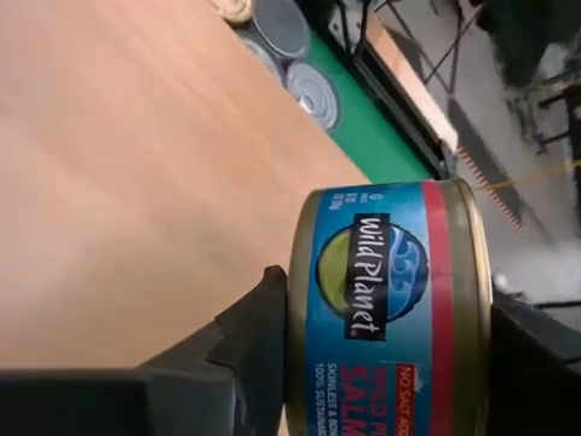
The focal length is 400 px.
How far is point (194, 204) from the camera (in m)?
0.18
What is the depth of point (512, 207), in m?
3.67
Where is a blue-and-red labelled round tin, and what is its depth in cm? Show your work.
Location: (391, 297)
Endpoints: (288, 308), (489, 308)
Apparent span = 489 - 288 = 201 px
Actual span ≈ 4.4 cm
Distance = focal length · actual span / apparent span = 400 · 4.4 / 201 = 8.8 cm
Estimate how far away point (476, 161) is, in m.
3.29
